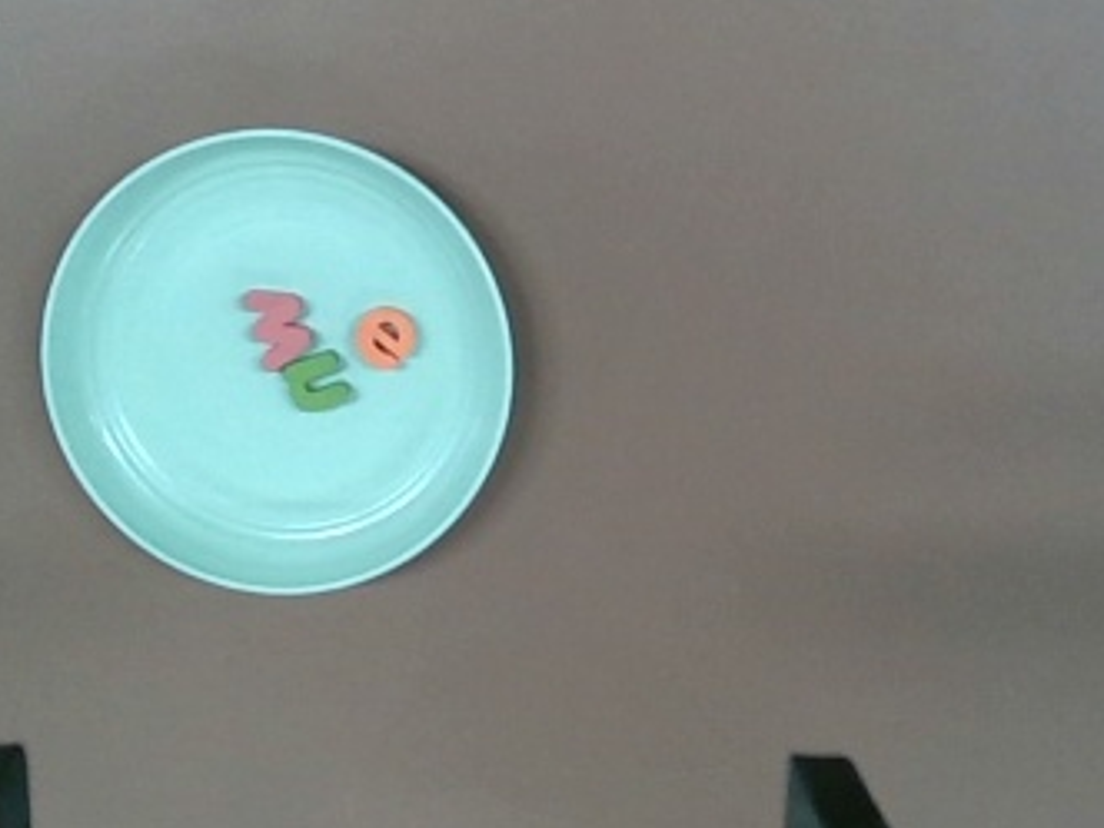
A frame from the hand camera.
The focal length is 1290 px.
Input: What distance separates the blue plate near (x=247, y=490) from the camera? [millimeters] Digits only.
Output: 567
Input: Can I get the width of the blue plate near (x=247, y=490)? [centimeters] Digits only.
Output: 19.8
